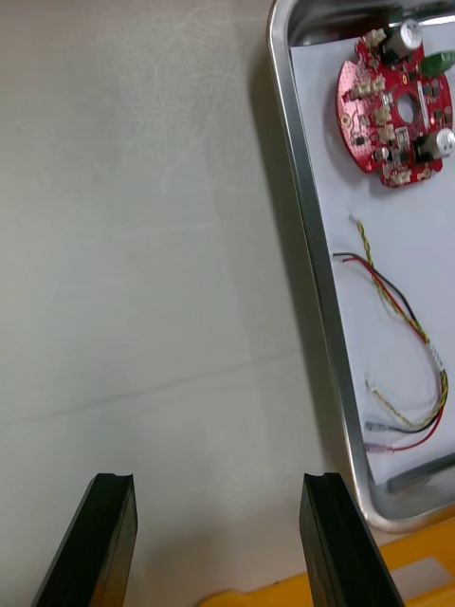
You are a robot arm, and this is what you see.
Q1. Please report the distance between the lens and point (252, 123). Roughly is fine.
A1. 9 inches

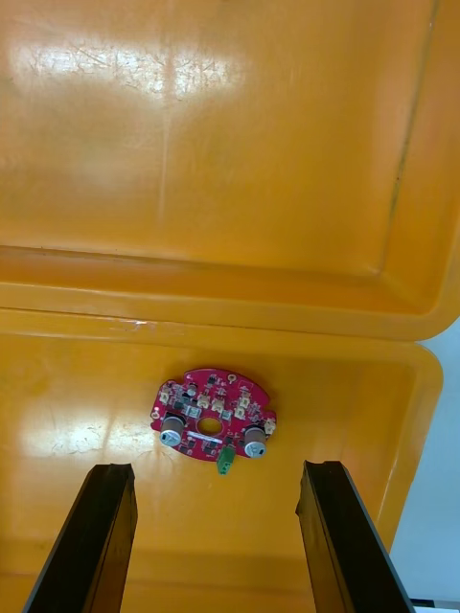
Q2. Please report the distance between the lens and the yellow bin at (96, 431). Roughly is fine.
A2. 12 inches

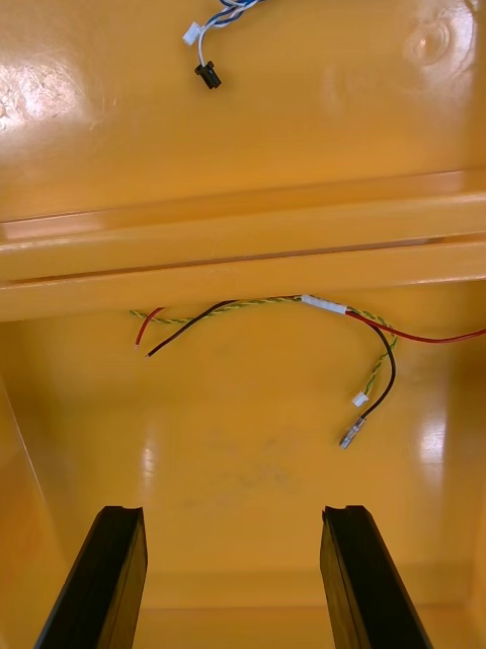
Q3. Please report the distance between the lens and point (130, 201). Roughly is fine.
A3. 8 inches

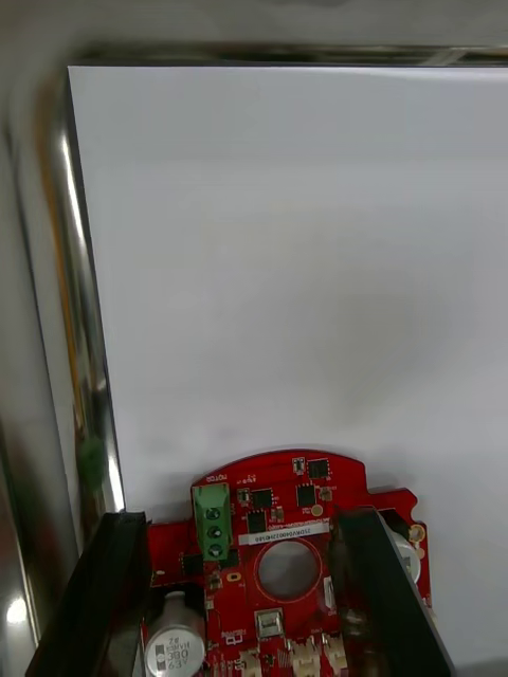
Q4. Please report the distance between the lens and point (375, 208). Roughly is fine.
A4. 5 inches

